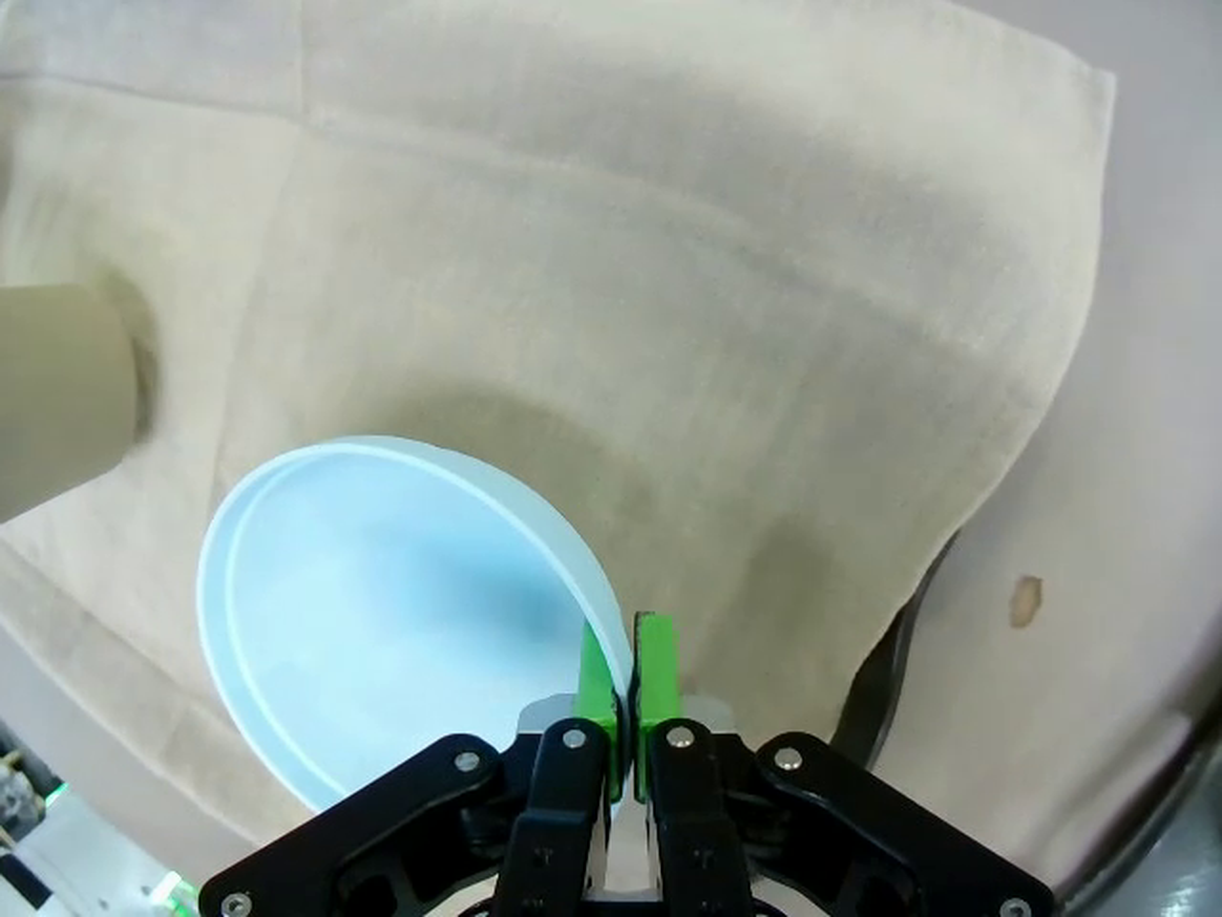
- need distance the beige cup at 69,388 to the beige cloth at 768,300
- ~19.4 centimetres
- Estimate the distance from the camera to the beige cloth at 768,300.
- ~15.2 centimetres
